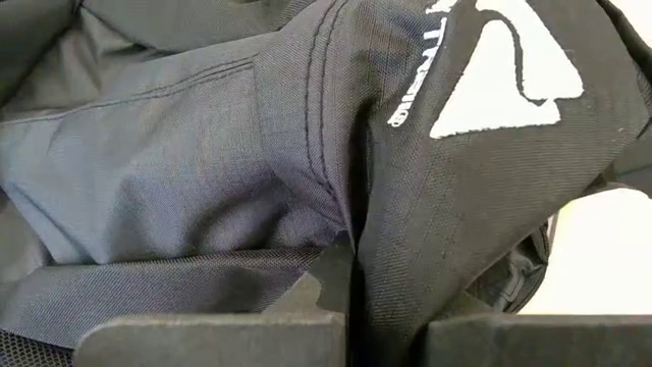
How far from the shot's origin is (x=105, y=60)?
9.73 inches

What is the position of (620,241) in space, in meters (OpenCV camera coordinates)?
(0.329, 0.061, 0.367)

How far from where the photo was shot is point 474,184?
7.5cm

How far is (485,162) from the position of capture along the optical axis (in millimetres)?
77

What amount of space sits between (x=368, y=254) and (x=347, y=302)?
0.017 m

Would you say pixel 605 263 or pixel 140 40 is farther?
pixel 605 263

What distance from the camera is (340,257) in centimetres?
8.3

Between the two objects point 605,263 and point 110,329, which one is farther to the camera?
point 605,263

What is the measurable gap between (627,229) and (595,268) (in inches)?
2.57

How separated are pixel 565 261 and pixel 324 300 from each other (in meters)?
0.389

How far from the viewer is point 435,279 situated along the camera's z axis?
67mm

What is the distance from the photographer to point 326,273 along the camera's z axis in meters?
0.073

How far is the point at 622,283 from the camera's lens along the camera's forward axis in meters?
0.359

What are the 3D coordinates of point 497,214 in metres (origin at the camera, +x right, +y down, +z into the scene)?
(0.038, 0.006, 0.074)

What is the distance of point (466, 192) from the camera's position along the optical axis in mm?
74

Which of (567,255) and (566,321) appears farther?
(567,255)

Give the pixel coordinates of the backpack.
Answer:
(204, 153)

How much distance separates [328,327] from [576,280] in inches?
16.48
